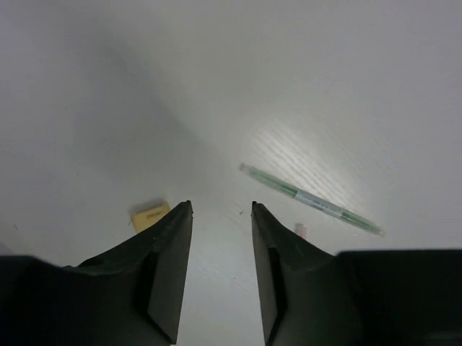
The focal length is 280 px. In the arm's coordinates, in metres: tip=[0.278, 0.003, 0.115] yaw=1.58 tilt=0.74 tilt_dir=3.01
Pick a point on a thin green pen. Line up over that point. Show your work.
Thin green pen: at (310, 200)
Going straight down, the gripper lands at: (211, 178)
Error right in the image ≈ 0.090 m
Error up in the image ≈ -0.023 m
Image right, in the arm's axes = (cos(yaw), sin(yaw)) = (cos(1.58), sin(1.58)) = (-0.009, 1.000)
Image up, in the arm's axes = (-sin(yaw), cos(yaw)) = (-1.000, -0.009)
Move = error right * image right + error up * image up = 0.090 * (-0.009, 1.000) + (-0.023) * (-1.000, -0.009) = (0.022, 0.090) m
Target = tip + move = (0.278, 0.003) + (0.022, 0.090) = (0.300, 0.093) m
Length of the move = sqrt(0.022^2 + 0.090^2) = 0.093 m
Lined up already (within 0.02 m)? 0.093 >= 0.02, so no
